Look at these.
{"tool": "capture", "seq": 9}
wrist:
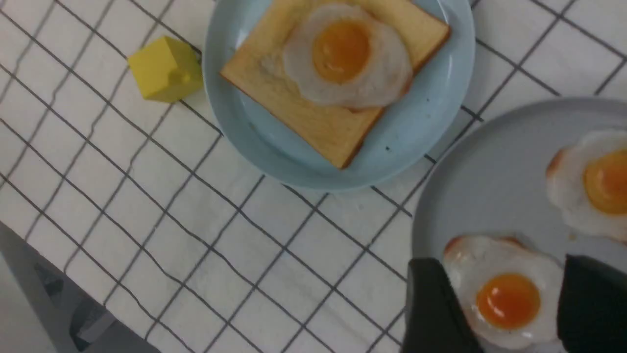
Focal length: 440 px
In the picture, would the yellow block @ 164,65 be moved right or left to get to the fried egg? right
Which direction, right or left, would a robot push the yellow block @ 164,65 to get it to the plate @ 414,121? right
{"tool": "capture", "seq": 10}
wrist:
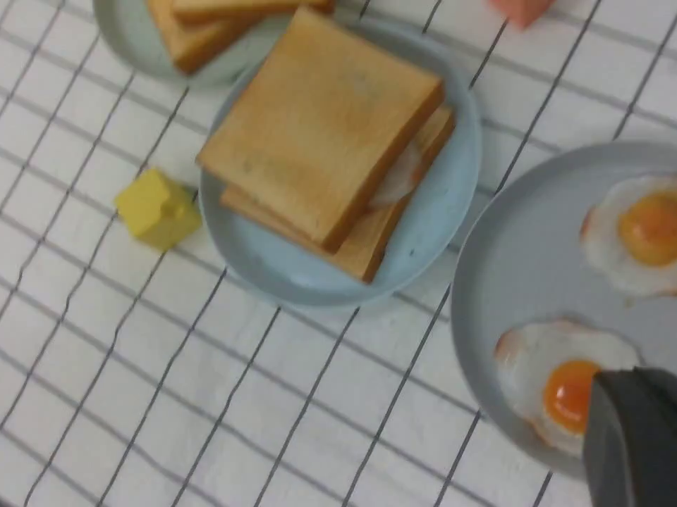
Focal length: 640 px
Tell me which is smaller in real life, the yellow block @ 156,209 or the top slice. the yellow block
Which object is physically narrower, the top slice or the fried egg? the fried egg
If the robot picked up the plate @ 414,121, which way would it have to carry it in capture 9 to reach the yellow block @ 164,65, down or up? up
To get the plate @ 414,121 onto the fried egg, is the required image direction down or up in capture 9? up
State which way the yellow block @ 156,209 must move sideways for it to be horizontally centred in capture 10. right
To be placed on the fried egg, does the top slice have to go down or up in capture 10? down
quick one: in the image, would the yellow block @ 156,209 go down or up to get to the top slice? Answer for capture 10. up
